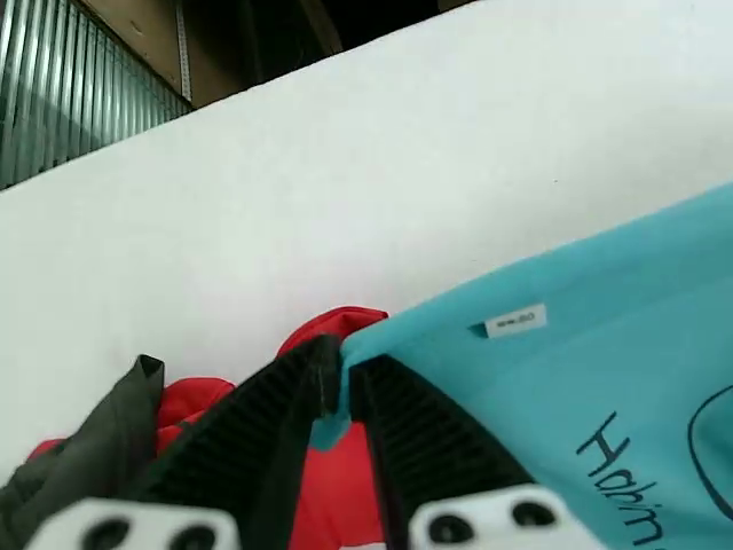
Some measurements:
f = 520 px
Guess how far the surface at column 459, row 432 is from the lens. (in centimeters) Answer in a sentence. Looking through the camera, the surface at column 459, row 432 is about 9.4 centimeters away.
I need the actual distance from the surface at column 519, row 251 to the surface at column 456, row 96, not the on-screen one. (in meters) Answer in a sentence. The straight-line distance between the surface at column 519, row 251 and the surface at column 456, row 96 is 0.111 meters.
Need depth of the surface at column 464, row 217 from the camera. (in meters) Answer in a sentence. Measured from the camera, the surface at column 464, row 217 is 0.289 meters away.
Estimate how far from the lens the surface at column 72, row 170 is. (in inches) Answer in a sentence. The distance between the lens and the surface at column 72, row 170 is 15.7 inches.
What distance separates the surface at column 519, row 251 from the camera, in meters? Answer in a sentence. From the viewpoint of this photo, the surface at column 519, row 251 is 0.274 meters away.
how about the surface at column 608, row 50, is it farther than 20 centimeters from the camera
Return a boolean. True
